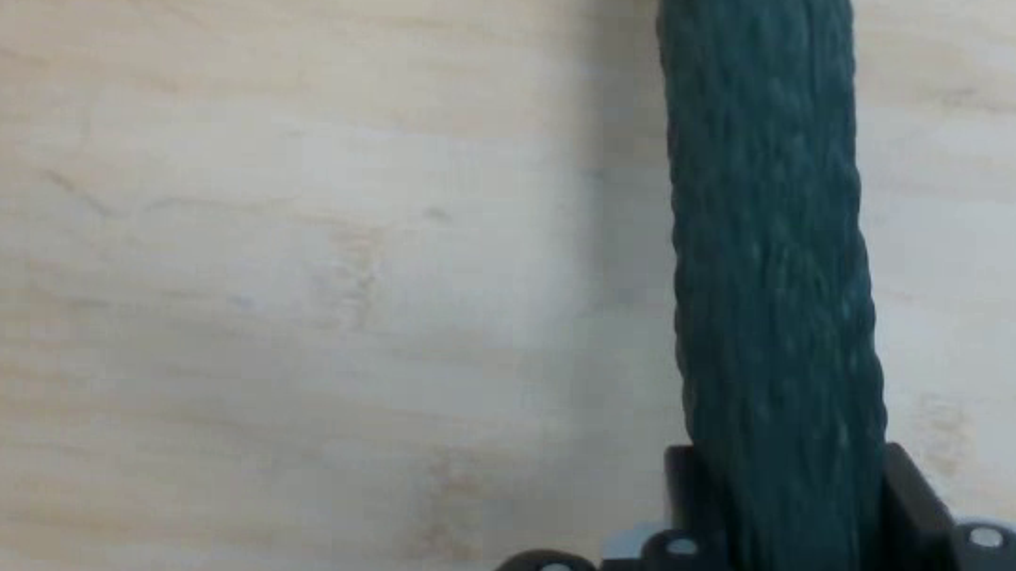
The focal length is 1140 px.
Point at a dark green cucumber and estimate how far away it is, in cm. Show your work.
Position in the image: (762, 268)
Edge pixels: (676, 313), (871, 297)
Apparent size = √((871 − 676)² + (313 − 297)²) = 196 px
Actual size ≈ 3.0 cm
Depth = focal length × actual size / apparent size = 1140 × 3.0 / 196 = 17.4 cm
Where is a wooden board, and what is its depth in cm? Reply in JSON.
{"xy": [321, 302], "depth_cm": 25.4}
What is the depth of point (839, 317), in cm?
17.2
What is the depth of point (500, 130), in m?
0.267
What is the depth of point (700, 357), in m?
0.177
